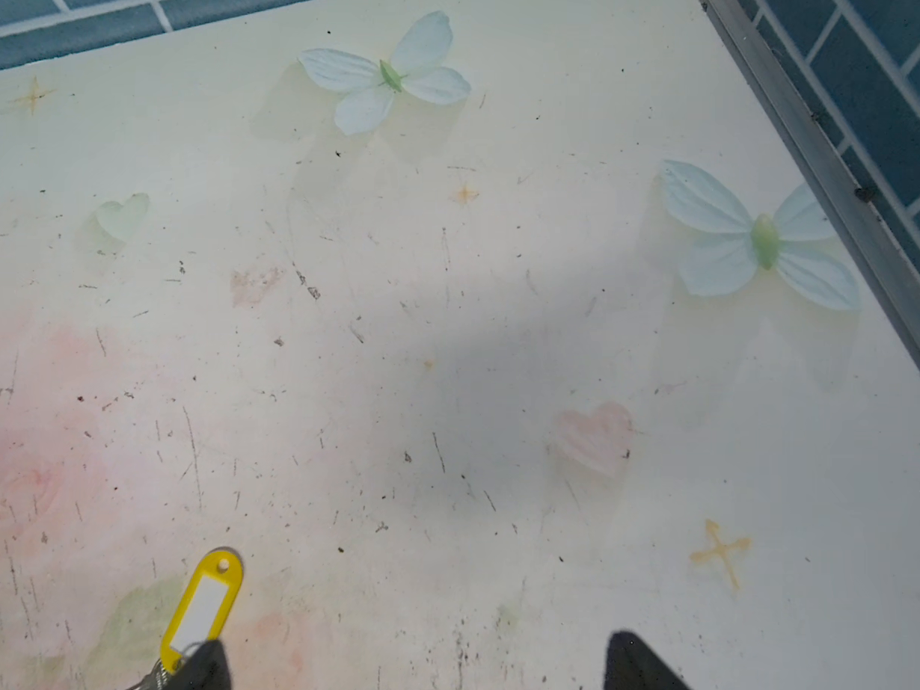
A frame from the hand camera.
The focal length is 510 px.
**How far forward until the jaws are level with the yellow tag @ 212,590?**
Approx. 100 millimeters.

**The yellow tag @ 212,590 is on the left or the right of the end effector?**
Left, I think.

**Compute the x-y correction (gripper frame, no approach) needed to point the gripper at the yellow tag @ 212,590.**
Shift 87 millimeters left and 96 millimeters down.

